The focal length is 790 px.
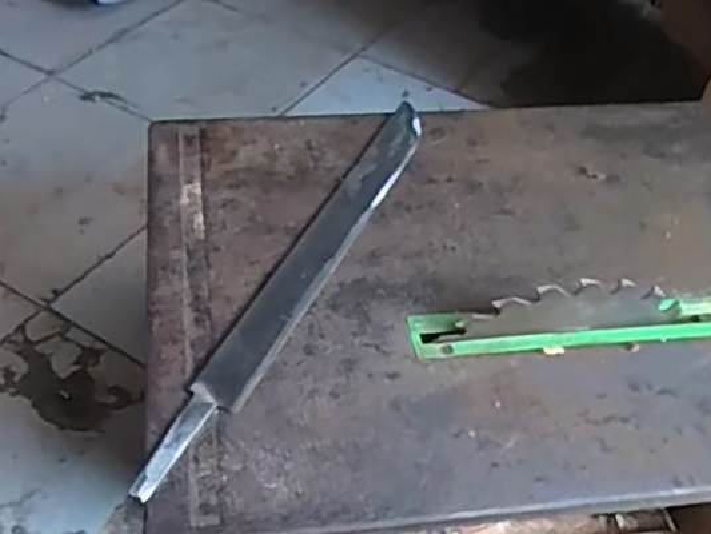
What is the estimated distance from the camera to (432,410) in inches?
17.20

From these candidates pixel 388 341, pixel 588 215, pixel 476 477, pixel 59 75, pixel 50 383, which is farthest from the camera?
pixel 59 75

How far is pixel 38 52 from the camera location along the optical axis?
3.386 feet

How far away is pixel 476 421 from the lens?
43.5cm

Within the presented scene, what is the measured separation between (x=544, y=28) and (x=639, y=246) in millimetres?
730

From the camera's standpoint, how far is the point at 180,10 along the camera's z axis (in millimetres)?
1142

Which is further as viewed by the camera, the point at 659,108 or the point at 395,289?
the point at 659,108

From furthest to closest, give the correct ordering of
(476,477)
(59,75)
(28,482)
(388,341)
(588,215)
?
(59,75)
(28,482)
(588,215)
(388,341)
(476,477)

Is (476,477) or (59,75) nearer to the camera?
(476,477)

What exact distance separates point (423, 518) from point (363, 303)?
0.138 meters

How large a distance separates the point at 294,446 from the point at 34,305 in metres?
0.442

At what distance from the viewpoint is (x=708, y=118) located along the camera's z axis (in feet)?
2.133

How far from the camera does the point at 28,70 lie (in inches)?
40.05

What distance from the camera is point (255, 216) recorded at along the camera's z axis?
528mm

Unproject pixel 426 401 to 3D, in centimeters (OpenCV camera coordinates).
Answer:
(3.9, 7.4, 44.2)

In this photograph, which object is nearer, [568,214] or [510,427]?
[510,427]

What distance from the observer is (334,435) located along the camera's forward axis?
424 millimetres

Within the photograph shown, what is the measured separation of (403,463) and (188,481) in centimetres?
11.0

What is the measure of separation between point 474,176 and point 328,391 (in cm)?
21.2

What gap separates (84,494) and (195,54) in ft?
2.156

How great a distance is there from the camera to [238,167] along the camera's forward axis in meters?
0.555

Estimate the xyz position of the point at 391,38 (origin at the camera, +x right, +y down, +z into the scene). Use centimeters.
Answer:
(5.2, -33.3, 115.6)

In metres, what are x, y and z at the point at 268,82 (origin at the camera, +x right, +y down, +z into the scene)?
(-0.117, -0.248, 1.061)
